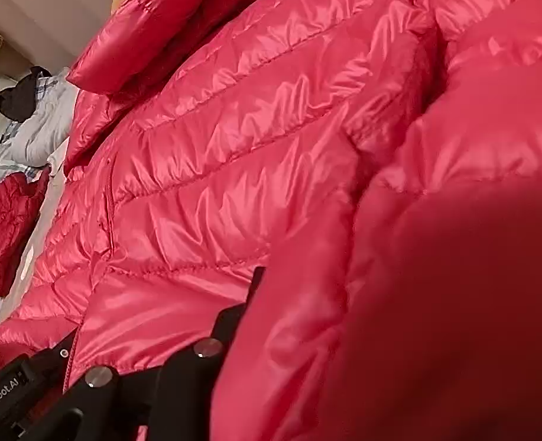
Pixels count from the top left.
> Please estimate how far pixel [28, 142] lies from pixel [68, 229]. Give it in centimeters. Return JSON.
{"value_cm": 100.1}
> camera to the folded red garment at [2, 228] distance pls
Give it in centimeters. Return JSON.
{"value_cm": 67.5}
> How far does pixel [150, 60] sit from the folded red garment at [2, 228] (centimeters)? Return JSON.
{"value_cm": 69.1}
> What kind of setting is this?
Indoors, with clothes and fabric lying around
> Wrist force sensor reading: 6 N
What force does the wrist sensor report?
The wrist sensor reports a force of 6 N.
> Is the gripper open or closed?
It isn't possible to tell, because part of the gripper is hidden from view.
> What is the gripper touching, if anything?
A shiny red quilted jacket
